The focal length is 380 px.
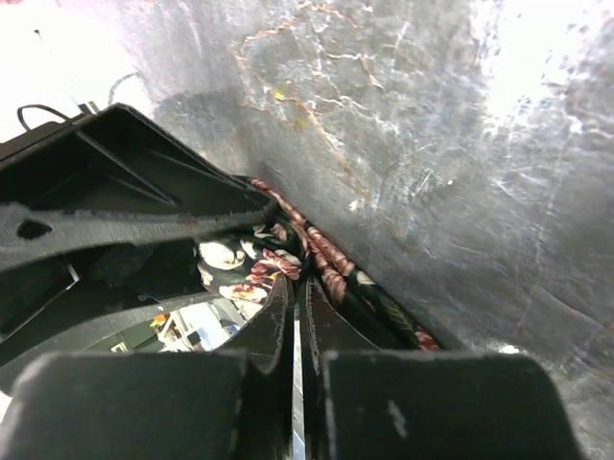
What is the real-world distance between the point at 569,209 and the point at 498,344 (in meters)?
0.04

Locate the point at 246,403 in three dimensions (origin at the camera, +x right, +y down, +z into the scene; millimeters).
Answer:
(-6, 16, 35)

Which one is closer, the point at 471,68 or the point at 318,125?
the point at 471,68

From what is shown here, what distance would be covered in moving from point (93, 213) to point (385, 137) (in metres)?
0.10

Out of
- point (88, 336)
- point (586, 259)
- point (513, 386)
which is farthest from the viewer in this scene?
point (88, 336)

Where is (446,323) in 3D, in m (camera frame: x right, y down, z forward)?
(0.040, 0.026, 0.105)

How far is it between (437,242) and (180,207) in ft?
0.30

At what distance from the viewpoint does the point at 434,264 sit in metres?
0.10

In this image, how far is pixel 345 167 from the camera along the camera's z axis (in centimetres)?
10.8

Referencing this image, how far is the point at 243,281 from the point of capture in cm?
14.2

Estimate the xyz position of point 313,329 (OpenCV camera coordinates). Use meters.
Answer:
(0.002, 0.024, 0.089)

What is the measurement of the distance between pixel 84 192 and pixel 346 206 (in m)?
0.10

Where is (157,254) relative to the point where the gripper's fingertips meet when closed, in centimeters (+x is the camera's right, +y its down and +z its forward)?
(-6.7, -1.0, 2.6)

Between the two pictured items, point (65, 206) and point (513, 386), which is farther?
point (65, 206)

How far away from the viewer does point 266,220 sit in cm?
14.3

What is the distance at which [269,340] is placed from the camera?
8.3 cm

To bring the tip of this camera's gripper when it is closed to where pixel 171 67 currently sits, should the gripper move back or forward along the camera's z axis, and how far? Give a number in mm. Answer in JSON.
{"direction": "forward", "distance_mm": 34}

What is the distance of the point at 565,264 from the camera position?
6.8 centimetres

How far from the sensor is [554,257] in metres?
0.07

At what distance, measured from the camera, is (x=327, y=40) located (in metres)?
0.09

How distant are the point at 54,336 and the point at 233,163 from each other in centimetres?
10.4

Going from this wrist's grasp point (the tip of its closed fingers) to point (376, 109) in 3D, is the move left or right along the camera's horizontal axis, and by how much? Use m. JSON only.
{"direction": "right", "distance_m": 0.019}

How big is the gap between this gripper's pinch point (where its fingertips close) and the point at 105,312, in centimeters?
8.3

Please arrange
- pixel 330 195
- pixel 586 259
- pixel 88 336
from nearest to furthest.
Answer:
pixel 586 259
pixel 330 195
pixel 88 336

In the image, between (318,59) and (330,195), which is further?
(330,195)

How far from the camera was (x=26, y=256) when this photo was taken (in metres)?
0.12
